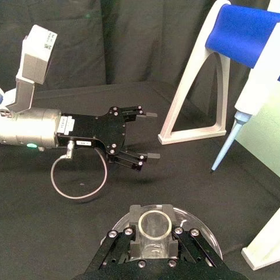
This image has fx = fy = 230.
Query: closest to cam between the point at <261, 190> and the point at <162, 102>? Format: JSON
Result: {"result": "point at <261, 190>"}
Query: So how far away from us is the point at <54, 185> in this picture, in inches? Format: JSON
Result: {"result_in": 13.2}
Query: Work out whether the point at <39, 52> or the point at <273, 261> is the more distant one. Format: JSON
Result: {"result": "point at <273, 261>"}
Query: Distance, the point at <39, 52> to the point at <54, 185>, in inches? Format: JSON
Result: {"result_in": 7.7}
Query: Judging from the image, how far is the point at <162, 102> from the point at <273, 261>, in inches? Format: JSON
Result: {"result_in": 18.4}
